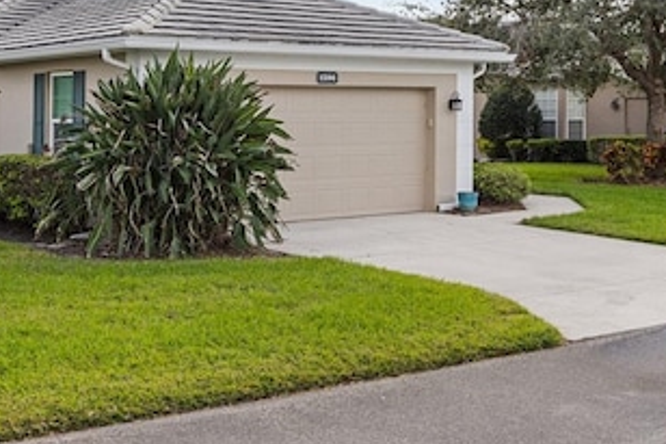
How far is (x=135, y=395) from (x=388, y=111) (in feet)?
31.4

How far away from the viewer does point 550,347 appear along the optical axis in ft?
23.1

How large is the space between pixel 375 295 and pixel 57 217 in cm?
459

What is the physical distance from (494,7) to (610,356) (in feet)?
54.0

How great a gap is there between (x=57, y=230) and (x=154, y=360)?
5.88m

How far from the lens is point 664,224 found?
1358 centimetres

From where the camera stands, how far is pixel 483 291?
858cm

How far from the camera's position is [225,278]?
864 cm

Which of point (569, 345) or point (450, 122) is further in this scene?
point (450, 122)

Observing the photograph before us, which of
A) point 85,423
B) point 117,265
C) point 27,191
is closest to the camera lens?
point 85,423

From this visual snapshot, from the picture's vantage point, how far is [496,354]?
680 cm

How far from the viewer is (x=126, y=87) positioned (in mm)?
10287

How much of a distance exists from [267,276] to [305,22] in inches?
242

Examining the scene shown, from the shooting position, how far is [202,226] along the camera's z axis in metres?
10.2

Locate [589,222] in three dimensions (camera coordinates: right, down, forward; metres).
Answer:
(3.61, -0.01, 13.61)

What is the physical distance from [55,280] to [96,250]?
1.77m

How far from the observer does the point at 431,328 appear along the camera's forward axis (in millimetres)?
7151

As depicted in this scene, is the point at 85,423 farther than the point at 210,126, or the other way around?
the point at 210,126

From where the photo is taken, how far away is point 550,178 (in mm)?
21915

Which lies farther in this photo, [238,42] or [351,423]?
[238,42]

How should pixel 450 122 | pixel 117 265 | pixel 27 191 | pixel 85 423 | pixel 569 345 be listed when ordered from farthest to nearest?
pixel 450 122
pixel 27 191
pixel 117 265
pixel 569 345
pixel 85 423

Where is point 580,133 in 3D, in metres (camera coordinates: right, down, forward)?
(7.88, -2.84, 30.45)

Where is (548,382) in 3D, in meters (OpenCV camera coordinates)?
(1.34, 0.99, 6.13)
